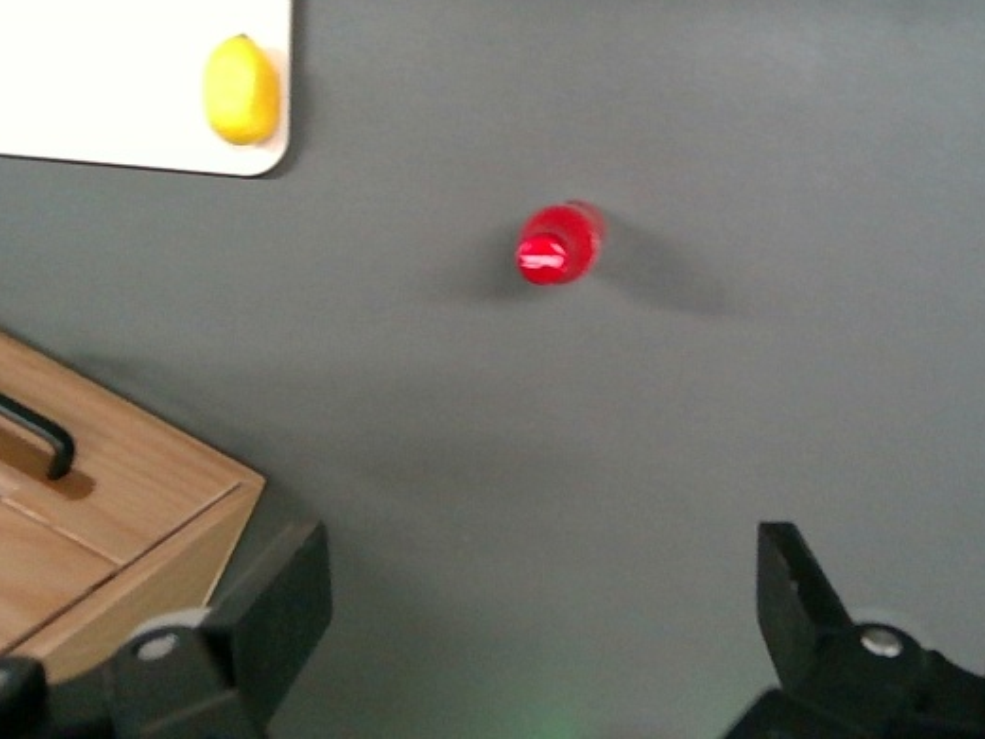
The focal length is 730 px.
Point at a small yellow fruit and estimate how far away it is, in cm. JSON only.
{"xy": [239, 76], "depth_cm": 53.8}
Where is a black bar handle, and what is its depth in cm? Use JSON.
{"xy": [16, 412], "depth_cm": 49.5}
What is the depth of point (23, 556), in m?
0.439
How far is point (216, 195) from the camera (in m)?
0.601
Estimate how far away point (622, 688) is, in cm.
65.2
